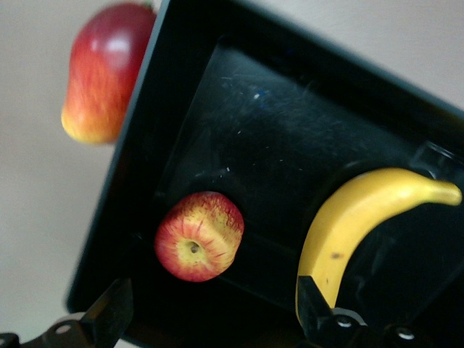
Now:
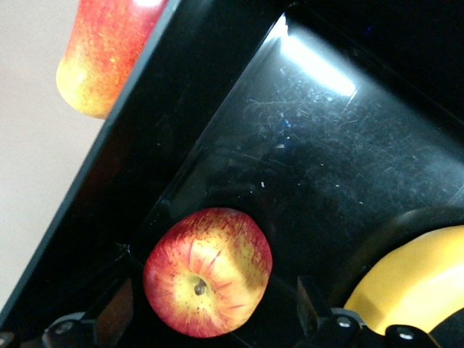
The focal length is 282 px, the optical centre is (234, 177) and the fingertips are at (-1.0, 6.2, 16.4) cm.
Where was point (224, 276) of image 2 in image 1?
[208, 236]
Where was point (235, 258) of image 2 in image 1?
[213, 224]
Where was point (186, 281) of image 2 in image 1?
[184, 245]
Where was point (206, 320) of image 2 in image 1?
[203, 268]
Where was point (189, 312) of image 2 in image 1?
[191, 265]
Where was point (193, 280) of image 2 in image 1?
[189, 244]
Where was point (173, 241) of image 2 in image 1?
[170, 221]
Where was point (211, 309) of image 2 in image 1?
[204, 260]
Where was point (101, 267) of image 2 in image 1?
[123, 251]
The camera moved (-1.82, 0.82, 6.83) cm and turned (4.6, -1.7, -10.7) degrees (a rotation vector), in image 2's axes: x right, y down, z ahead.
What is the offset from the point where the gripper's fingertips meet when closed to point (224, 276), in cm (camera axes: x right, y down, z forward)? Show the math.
In image 1: (208, 236)
Lens distortion: small
Corrected for the turn = (208, 236) rotated by (-4.6, 1.7, 10.7) degrees = (203, 255)
Disparity in x = 203 - 224 = -21 px
Pixels from centre = 203 - 234 = -31 px
Depth = (focal length * move right - pixels from centre * move ahead) / disparity = (282 * (-1.82) - (-31) * 6.83) / (-21) = (-513.24 - (-211.73)) / (-21) = -301.51 / (-21) = 14.4 cm
Right of the camera = (x - centre x) * depth / focal length = (224 - 234) * 14.4 / 282 = -0.5 cm
Down from the camera = (y - centre y) * depth / focal length = (276 - 177) * 14.4 / 282 = 5.1 cm
Offset = (right, down, depth) - fingertips = (-0.5, 5.1, 14.4) - (-1.0, 6.2, 16.4) = (0.5, -1.1, -2.0) cm
Between the fingers? maybe
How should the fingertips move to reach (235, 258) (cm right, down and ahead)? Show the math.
In image 1: (213, 224)
Lens distortion: small
Corrected for the turn = (213, 224) rotated by (-4.6, 1.7, 10.7) degrees = (210, 243)
Disparity in x = 210 - 235 = -25 px
Pixels from centre = 210 - 234 = -24 px
Depth = (focal length * move right - pixels from centre * move ahead) / disparity = (282 * (-1.82) - (-24) * 6.83) / (-25) = (-513.24 - (-163.92)) / (-25) = -349.32 / (-25) = 14.0 cm
Right of the camera = (x - centre x) * depth / focal length = (235 - 234) * 14.0 / 282 = 0.0 cm
Down from the camera = (y - centre y) * depth / focal length = (258 - 177) * 14.0 / 282 = 4.0 cm
Offset = (right, down, depth) - fingertips = (0.0, 4.0, 14.0) - (-1.0, 6.2, 16.4) = (1.0, -2.2, -2.4) cm
Between the fingers? no
